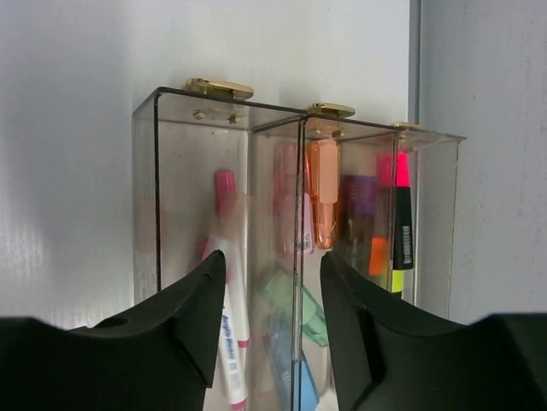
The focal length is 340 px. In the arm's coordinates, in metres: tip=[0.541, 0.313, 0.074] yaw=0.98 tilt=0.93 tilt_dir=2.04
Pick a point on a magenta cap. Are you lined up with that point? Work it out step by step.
Magenta cap: at (385, 160)
Spot straight below the gripper: (201, 233)
Gap right in the picture ≈ 0.143 m
Gap up in the picture ≈ 0.051 m
Picture right, in the arm's axes = (cos(yaw), sin(yaw)) = (cos(0.98), sin(0.98)) = (0.557, 0.830)
Picture up, in the arm's axes = (-sin(yaw), cos(yaw)) = (-0.830, 0.557)
Move = gap right × picture right + gap up × picture up = 0.143 × (0.557, 0.830) + 0.051 × (-0.830, 0.557) = (0.037, 0.147) m
New position = tip + move = (0.541, 0.313) + (0.037, 0.147) = (0.578, 0.460) m
Distance to move = √(0.037² + 0.147²) = 0.152 m
Lined up (within 0.02 m)? 0.152 ≥ 0.02, so no
